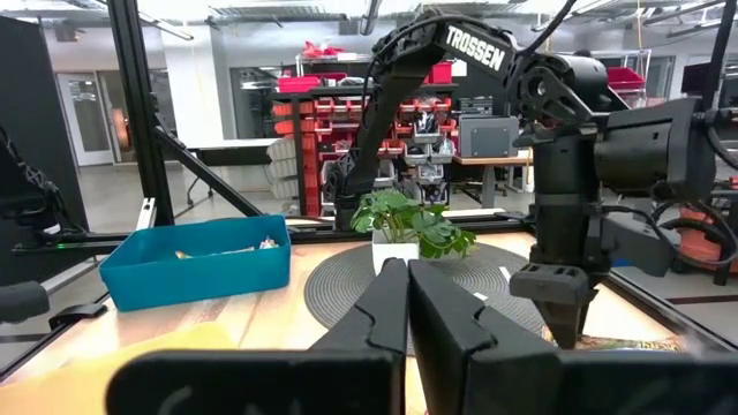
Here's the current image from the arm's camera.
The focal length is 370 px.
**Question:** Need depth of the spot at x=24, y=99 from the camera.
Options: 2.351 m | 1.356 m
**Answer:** 2.351 m

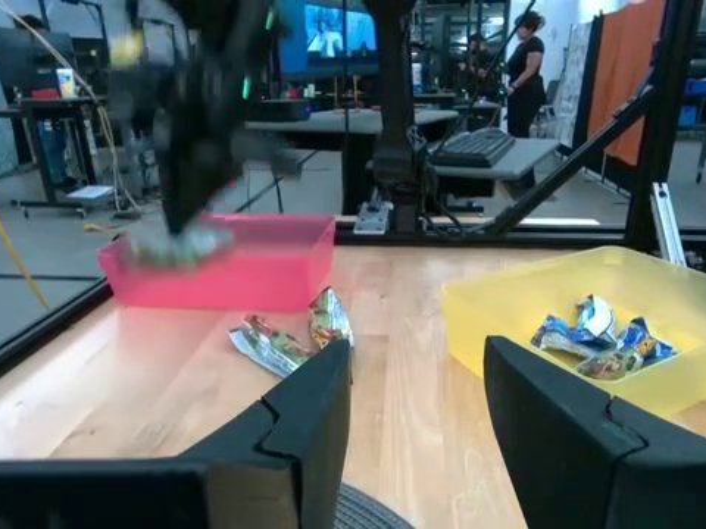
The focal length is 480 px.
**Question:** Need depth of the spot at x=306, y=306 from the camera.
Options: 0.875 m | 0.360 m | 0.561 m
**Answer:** 0.561 m

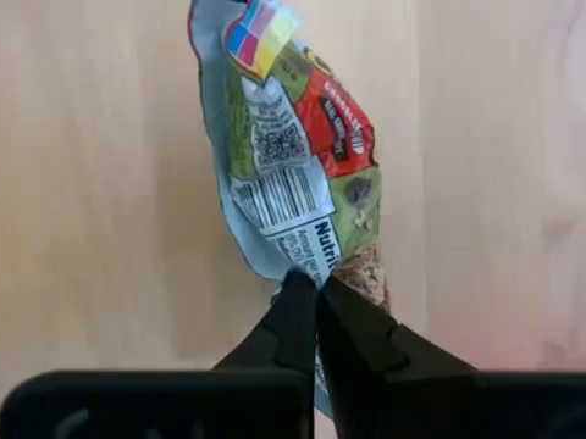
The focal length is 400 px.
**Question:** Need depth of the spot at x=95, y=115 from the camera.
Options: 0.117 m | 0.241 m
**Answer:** 0.117 m

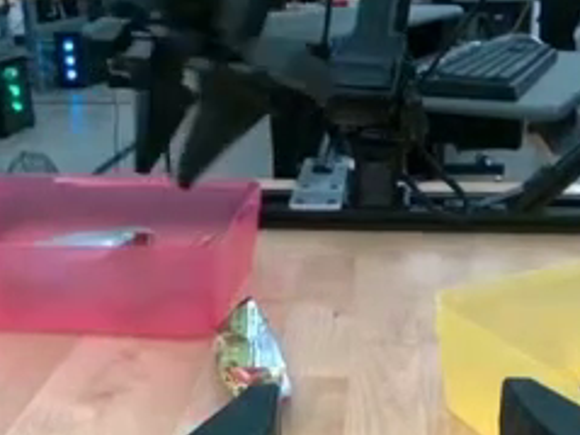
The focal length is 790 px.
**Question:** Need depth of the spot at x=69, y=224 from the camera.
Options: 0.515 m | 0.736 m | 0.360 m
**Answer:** 0.736 m

